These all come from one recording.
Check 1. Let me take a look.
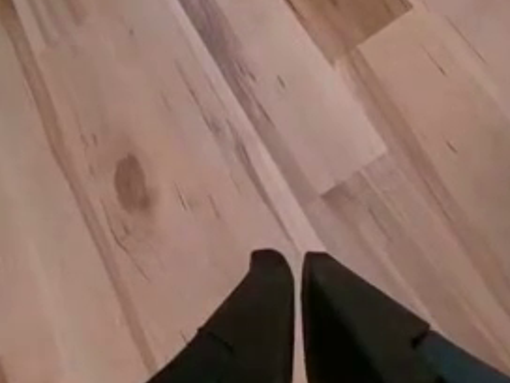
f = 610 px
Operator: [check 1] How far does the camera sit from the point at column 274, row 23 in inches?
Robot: 11.4 inches
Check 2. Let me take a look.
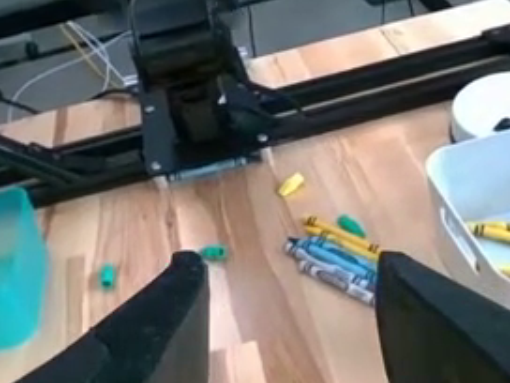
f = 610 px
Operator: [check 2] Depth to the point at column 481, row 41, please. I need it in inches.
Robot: 25.9 inches
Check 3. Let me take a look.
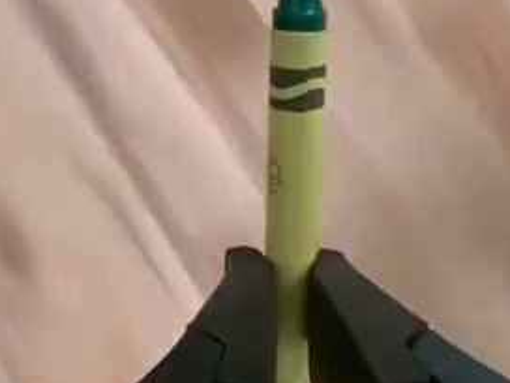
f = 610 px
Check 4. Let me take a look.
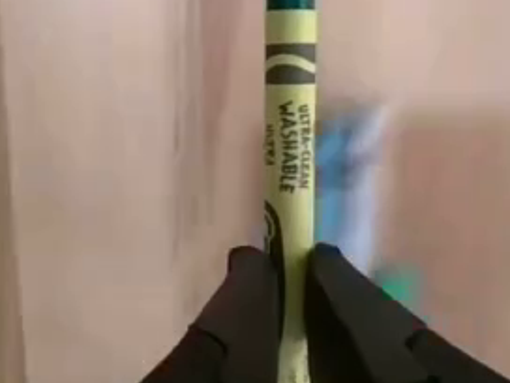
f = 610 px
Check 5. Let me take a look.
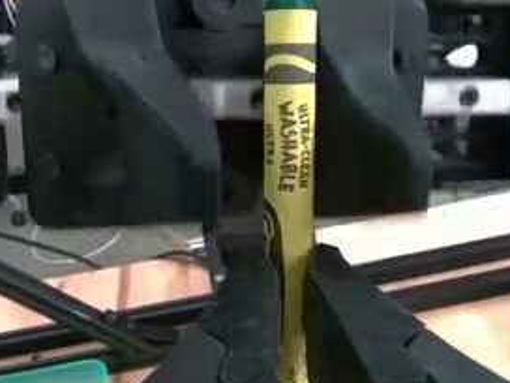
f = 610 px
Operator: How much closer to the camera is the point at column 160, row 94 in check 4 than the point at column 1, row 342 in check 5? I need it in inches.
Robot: 19.3 inches
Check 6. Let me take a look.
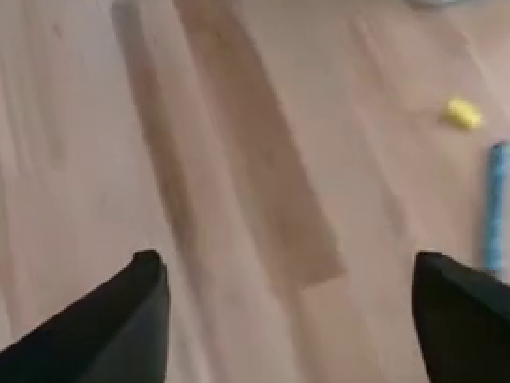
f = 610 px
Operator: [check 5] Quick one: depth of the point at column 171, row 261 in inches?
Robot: 29.6 inches
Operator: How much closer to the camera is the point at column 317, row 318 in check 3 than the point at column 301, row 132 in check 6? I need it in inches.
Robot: 11.5 inches
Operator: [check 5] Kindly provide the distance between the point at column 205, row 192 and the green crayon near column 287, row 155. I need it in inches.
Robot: 0.7 inches
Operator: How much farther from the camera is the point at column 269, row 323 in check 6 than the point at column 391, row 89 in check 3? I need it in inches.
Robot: 3.5 inches
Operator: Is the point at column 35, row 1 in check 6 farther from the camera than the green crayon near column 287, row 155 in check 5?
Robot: yes
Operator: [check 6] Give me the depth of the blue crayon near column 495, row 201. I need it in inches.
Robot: 14.1 inches
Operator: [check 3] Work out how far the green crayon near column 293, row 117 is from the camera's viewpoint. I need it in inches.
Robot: 3.5 inches
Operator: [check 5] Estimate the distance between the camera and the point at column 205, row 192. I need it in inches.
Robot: 3.4 inches
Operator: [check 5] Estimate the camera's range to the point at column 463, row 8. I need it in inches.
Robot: 6.7 inches
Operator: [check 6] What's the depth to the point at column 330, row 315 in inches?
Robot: 13.1 inches
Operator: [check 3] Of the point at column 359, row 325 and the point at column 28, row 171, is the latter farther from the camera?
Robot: yes
